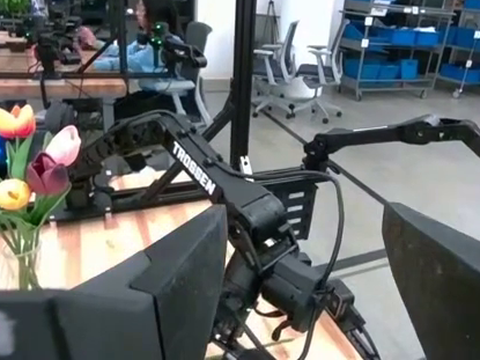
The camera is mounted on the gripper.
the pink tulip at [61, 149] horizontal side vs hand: Left.
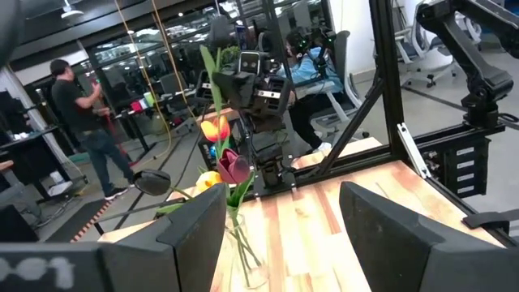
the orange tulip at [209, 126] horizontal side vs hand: Left.
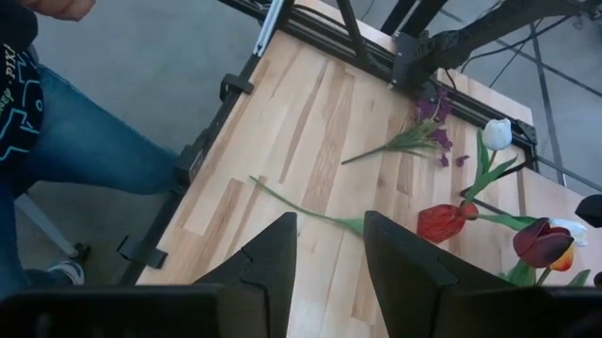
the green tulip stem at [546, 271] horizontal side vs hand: Right.
